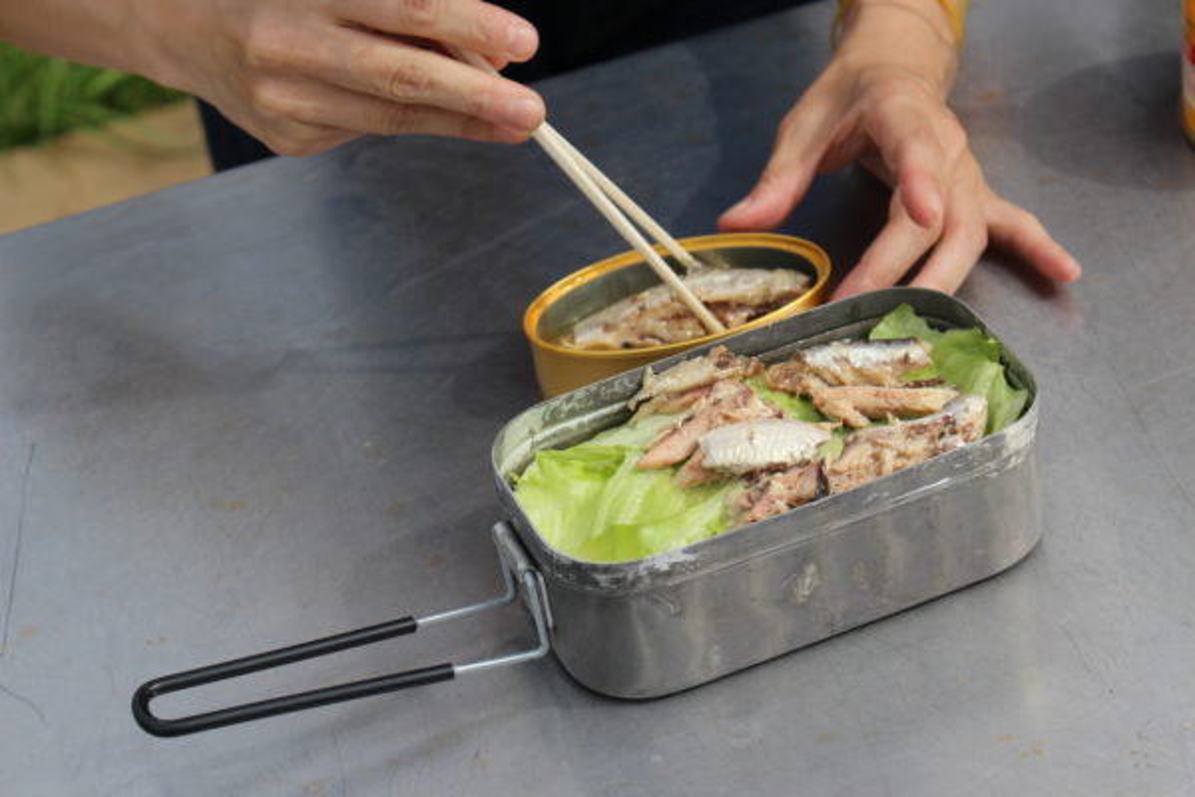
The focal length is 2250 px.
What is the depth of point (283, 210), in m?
0.969
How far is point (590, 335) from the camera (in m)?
0.786
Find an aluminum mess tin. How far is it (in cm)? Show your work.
Position in the image: (714, 576)
Endpoints: (140, 720), (1032, 457)
Apparent size = √((1032 − 140)² + (720 − 457)²) = 930 px
Real size ≈ 26.6 cm
Depth = focal length × real size / apparent size = 2250 × 26.6 / 930 = 64.4 cm
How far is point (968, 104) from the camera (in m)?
0.954
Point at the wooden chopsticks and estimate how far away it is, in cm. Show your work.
Position in the image: (614, 208)
Endpoints: (457, 48), (725, 329)
Apparent size = √((725 − 457)² + (329 − 48)²) = 388 px
Real size ≈ 13.3 cm
Depth = focal length × real size / apparent size = 2250 × 13.3 / 388 = 77.1 cm
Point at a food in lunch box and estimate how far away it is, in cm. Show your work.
Position in the image: (767, 435)
Endpoints: (524, 511), (1002, 367)
Apparent size = √((1002 − 524)² + (511 − 367)²) = 499 px
Real size ≈ 14.9 cm
Depth = focal length × real size / apparent size = 2250 × 14.9 / 499 = 67.2 cm
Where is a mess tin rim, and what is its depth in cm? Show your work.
Position in the image: (829, 507)
Endpoints: (530, 546), (1028, 371)
Apparent size = √((1028 − 530)² + (546 − 371)²) = 528 px
Real size ≈ 14.8 cm
Depth = focal length × real size / apparent size = 2250 × 14.8 / 528 = 63.1 cm
